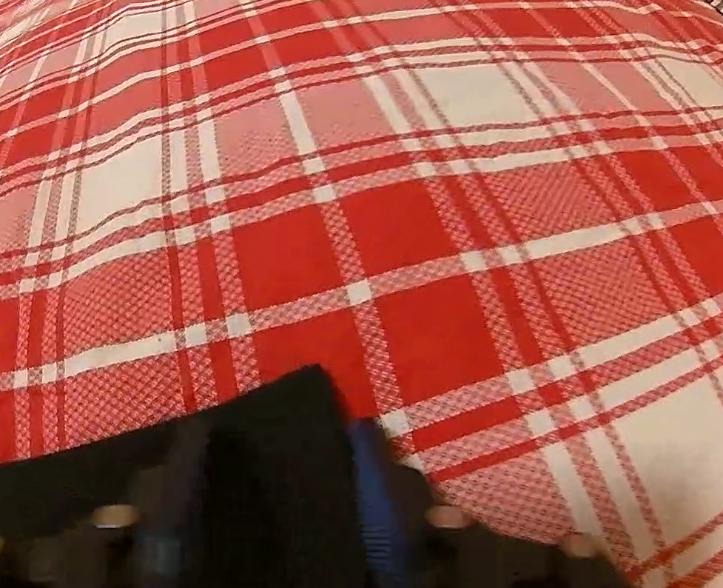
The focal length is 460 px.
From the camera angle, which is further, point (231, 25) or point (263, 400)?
point (231, 25)

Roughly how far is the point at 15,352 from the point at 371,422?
0.438ft

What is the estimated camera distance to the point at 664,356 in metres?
0.123

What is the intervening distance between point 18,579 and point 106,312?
10.4 cm

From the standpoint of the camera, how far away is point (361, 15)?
0.226m

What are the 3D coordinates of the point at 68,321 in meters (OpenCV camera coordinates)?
(-0.104, 0.009, 0.138)

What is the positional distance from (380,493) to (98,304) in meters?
0.118

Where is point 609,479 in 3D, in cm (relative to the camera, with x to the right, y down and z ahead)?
(7.1, 4.9, 10.5)

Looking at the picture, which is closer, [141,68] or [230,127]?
[230,127]

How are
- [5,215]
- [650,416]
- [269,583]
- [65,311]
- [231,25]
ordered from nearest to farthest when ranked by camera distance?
[269,583] → [650,416] → [65,311] → [5,215] → [231,25]

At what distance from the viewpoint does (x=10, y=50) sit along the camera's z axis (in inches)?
11.30

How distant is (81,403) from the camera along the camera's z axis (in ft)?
0.404

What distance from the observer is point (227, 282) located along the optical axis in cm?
14.4

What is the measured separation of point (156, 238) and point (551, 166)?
15.4 centimetres

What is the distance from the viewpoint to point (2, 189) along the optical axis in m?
0.180

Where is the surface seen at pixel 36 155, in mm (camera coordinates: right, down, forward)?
(-170, -79, 190)

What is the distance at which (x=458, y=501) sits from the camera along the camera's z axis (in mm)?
107

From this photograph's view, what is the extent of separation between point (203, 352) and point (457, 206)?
9.8 centimetres

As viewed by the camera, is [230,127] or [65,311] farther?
[230,127]

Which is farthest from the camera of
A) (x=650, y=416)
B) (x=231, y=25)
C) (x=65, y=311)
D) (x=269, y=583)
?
(x=231, y=25)

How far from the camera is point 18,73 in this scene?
251mm

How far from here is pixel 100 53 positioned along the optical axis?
240 millimetres

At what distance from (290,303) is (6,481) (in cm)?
11.5
